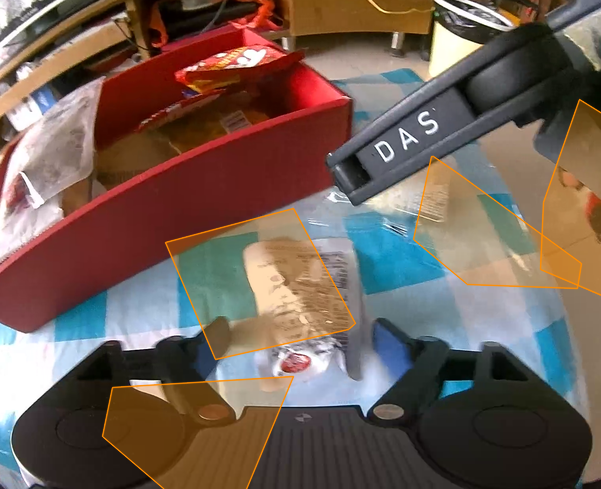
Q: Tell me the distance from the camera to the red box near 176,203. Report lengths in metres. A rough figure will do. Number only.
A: 0.14
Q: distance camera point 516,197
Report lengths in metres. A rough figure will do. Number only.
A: 0.54
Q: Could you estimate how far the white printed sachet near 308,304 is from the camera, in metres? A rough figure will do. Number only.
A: 0.16
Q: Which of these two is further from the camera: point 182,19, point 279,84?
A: point 182,19
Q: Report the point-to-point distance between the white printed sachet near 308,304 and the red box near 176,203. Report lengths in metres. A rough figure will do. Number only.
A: 0.09
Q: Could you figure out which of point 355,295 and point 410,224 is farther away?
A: point 410,224
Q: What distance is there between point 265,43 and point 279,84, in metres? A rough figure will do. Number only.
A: 0.04
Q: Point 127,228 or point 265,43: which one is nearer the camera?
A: point 127,228
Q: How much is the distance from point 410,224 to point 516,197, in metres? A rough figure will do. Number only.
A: 0.55
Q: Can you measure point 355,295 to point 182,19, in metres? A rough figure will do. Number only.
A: 0.83
